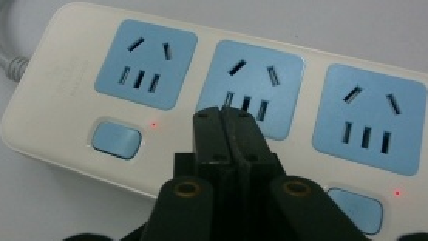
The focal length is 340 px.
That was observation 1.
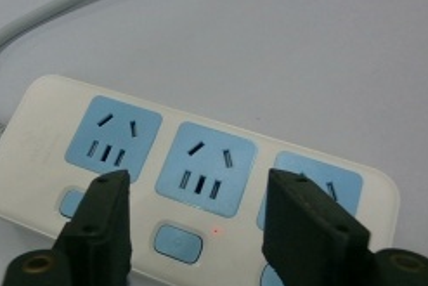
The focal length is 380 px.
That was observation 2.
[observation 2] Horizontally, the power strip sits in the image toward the left.
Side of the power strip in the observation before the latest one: right.
